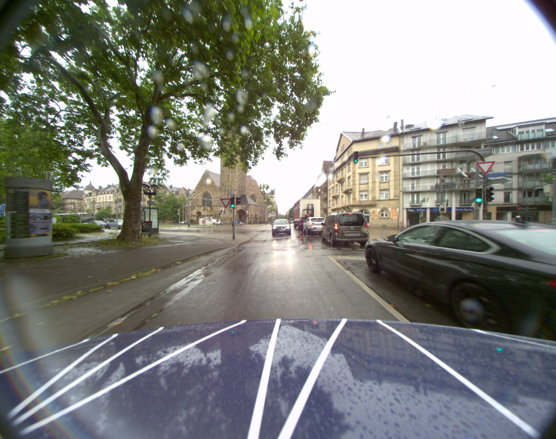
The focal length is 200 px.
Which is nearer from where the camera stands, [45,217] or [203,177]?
[45,217]

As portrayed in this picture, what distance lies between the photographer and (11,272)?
5.55 metres

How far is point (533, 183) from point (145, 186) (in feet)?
183

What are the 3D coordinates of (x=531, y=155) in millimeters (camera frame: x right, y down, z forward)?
(42687, -11168, 33032)

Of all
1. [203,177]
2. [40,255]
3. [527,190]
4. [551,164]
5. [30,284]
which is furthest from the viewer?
[203,177]

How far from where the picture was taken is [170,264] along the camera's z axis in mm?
6741

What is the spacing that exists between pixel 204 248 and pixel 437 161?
4379cm

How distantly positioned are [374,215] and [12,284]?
44682mm

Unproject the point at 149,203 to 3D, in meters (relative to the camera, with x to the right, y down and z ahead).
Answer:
(-8.78, -1.26, 13.23)

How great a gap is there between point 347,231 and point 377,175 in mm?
36768

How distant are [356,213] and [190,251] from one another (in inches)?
1543

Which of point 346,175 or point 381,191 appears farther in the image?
point 346,175

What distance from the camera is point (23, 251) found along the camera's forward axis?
6.58 metres

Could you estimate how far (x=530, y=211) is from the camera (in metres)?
34.1

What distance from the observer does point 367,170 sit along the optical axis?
4133 centimetres

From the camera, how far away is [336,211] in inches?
2208

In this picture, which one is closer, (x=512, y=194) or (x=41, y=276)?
(x=41, y=276)

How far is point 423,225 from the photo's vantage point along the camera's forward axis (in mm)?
40583

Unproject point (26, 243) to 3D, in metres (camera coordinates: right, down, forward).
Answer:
(-8.61, 0.75, 6.67)

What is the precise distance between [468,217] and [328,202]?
35.2 metres

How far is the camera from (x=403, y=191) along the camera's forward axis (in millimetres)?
38640

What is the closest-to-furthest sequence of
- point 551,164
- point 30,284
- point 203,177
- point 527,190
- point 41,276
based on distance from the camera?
point 30,284
point 41,276
point 551,164
point 527,190
point 203,177

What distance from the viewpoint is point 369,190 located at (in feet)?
135
